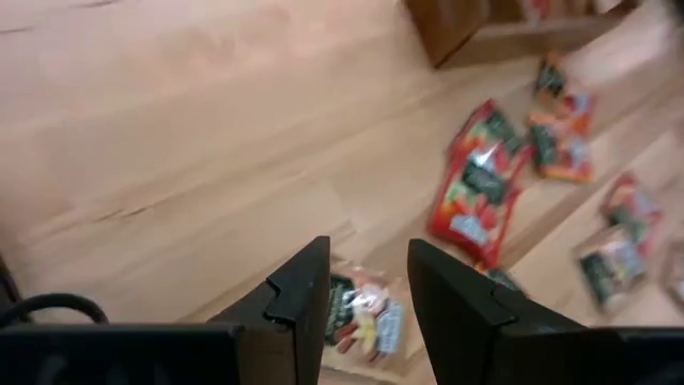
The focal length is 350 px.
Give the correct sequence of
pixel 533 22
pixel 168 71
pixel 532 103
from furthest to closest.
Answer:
pixel 532 103
pixel 533 22
pixel 168 71

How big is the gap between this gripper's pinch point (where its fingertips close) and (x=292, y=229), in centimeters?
11.8

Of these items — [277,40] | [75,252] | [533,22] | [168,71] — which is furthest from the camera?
[533,22]

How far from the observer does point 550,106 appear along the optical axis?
1.119ft

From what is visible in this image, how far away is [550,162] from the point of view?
321mm

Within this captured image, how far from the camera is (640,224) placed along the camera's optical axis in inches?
13.83

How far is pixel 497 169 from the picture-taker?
0.290 m

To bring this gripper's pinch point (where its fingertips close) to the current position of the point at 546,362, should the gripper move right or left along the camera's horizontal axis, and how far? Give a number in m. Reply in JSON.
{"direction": "right", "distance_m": 0.017}

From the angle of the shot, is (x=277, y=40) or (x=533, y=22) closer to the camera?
(x=277, y=40)

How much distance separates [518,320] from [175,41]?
0.790 feet

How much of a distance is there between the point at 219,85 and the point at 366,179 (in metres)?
0.115

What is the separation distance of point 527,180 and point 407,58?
0.493ft

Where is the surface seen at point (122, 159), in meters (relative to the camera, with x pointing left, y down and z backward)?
(0.124, -0.020, -0.192)

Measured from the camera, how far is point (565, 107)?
349 mm

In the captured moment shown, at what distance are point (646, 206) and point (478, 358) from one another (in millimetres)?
417

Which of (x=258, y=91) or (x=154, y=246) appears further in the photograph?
(x=258, y=91)

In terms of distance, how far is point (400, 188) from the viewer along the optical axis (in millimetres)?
255

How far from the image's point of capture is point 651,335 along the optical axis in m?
0.035

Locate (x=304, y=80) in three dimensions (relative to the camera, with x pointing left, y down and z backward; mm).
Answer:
(29, -82, -245)

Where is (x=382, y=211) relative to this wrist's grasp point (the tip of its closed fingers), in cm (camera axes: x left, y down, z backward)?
(-1.6, -0.8, -13.6)

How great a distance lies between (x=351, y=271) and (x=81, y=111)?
0.181 meters

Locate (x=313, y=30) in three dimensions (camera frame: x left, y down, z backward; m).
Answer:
(0.023, -0.124, -0.258)

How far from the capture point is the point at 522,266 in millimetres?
282

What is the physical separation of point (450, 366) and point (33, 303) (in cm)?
19.0

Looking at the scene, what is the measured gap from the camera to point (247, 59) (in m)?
0.233

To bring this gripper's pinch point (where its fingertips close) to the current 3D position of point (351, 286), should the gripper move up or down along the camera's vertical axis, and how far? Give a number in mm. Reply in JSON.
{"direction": "down", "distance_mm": 39}

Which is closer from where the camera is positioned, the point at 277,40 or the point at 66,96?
the point at 66,96
